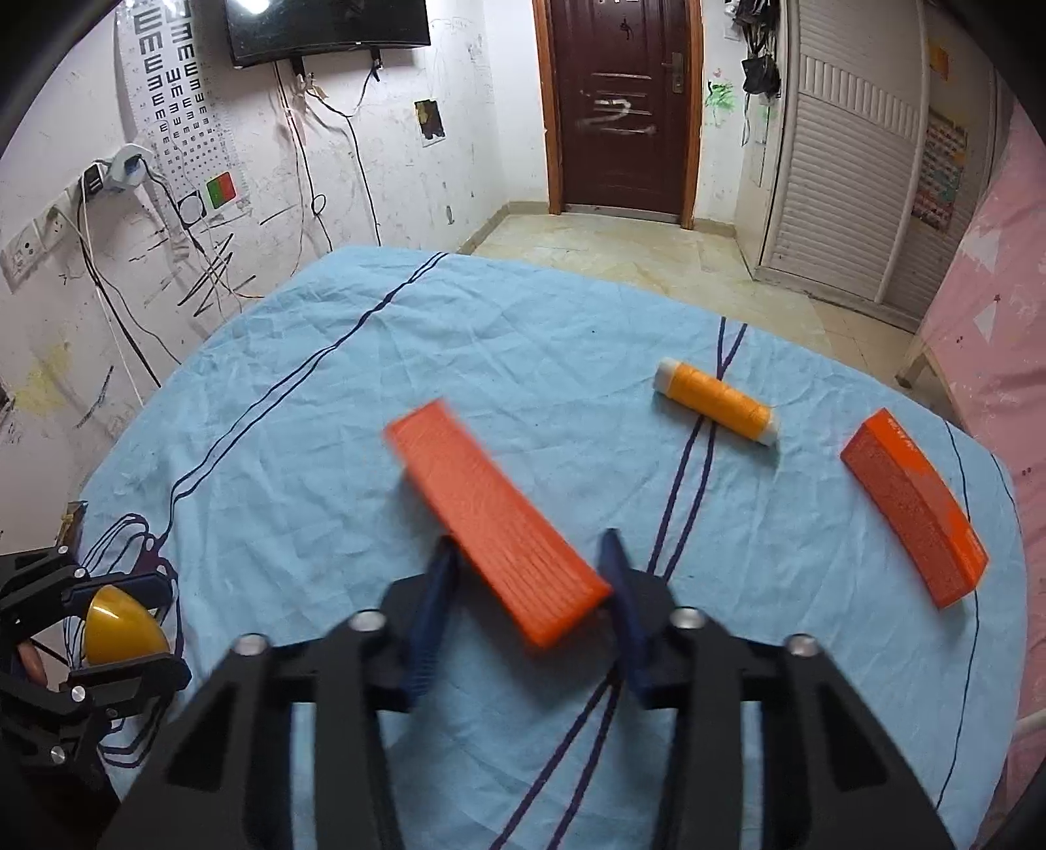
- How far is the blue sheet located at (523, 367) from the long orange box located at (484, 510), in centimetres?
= 9.3
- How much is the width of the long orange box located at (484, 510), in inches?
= 0.9
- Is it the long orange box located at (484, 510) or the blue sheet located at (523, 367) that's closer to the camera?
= long orange box
